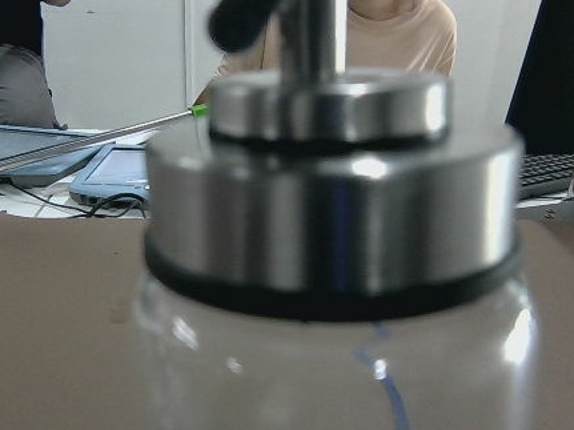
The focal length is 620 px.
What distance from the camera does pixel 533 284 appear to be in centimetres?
53.0

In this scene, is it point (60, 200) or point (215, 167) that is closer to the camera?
point (215, 167)

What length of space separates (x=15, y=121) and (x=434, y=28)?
2.969 ft

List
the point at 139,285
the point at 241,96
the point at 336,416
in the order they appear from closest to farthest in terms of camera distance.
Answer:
the point at 336,416, the point at 241,96, the point at 139,285

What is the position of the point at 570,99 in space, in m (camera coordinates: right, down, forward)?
(0.327, -0.134, 0.726)

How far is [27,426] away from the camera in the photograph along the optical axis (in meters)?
0.347

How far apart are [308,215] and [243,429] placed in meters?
0.102

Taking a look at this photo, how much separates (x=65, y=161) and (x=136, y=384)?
26.68 inches

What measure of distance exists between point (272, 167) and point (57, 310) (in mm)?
249

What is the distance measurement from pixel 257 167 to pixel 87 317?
0.227 m

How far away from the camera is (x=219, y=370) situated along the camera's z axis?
0.934 feet

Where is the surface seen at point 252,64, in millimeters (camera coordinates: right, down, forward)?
(-78, -338, 1385)

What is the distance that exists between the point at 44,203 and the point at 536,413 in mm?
730

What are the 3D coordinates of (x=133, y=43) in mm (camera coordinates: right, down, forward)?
(-586, -658, 2344)

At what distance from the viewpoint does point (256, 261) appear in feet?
0.962

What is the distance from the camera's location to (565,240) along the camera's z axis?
61.4 cm

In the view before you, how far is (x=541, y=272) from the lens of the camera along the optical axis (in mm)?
551

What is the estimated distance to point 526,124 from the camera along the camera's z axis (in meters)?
0.727

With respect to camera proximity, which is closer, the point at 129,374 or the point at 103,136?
the point at 129,374

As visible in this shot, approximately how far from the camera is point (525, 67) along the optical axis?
2.277ft

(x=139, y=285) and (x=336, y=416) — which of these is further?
(x=139, y=285)

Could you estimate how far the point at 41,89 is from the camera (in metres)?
1.410

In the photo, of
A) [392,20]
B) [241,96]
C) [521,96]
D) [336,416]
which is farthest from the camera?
[392,20]
